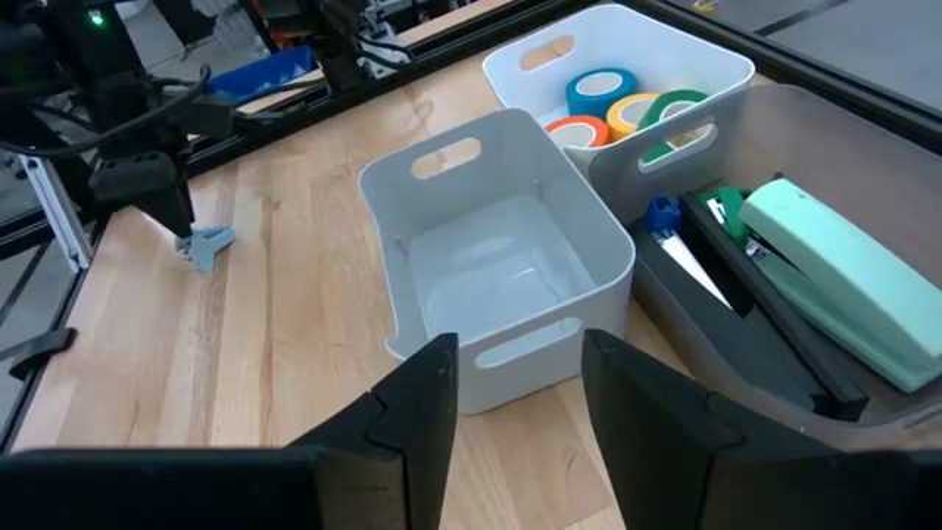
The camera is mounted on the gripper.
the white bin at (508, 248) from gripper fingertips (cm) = 27.0
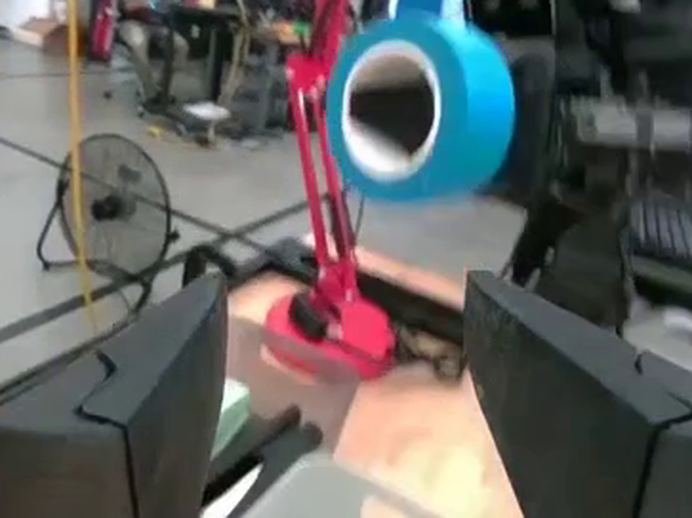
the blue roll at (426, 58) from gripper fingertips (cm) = 10.7
